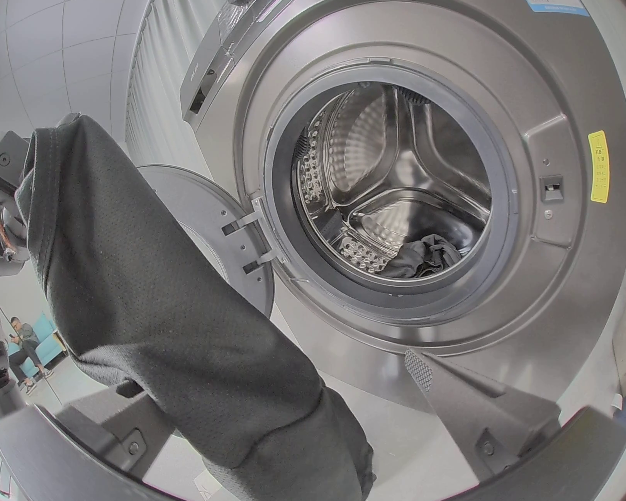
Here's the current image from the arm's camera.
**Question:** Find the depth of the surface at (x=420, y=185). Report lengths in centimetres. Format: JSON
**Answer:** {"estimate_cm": 41.7}

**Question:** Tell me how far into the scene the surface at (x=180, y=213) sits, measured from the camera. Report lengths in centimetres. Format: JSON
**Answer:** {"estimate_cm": 29.0}

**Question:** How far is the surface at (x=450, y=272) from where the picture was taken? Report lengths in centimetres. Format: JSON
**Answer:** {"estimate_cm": 24.9}

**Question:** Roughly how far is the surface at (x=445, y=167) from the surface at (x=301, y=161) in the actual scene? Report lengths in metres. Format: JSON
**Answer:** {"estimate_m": 0.303}

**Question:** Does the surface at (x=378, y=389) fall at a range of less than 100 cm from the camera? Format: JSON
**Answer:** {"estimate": true}

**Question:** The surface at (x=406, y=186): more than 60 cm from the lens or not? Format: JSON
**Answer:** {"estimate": false}

